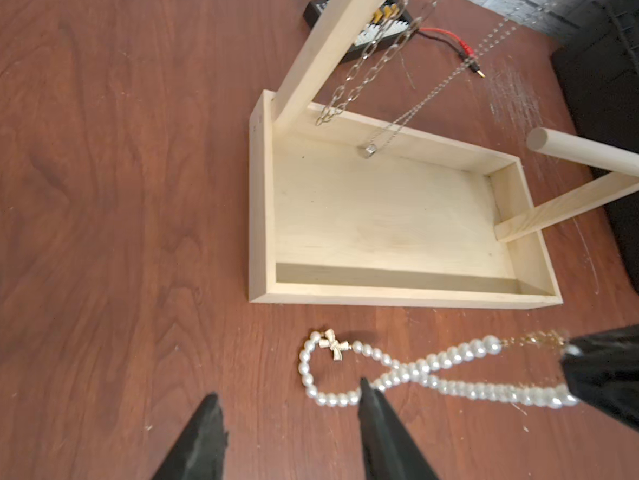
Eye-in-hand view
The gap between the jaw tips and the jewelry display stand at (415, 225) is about 28.0 cm.
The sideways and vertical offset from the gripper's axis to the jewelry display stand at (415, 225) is 11.3 cm to the right and 9.3 cm down.
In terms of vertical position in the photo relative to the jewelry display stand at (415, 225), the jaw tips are further down.
